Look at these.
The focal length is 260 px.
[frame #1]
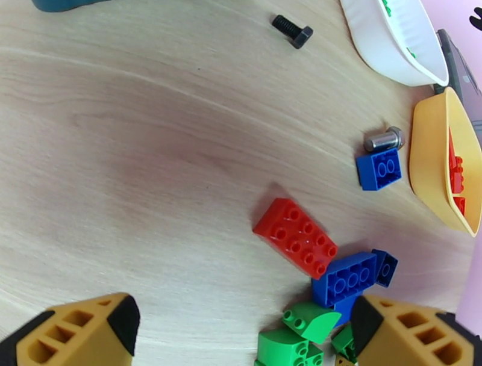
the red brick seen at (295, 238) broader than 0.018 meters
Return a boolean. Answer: true
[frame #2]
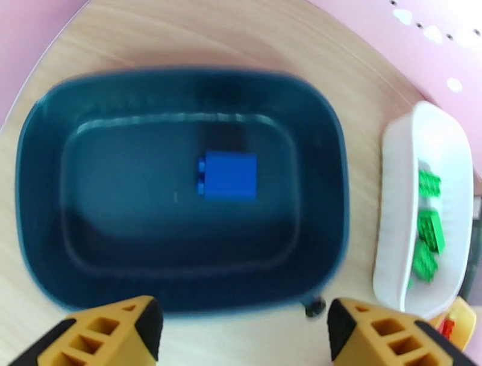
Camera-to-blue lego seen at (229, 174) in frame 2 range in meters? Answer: 0.185
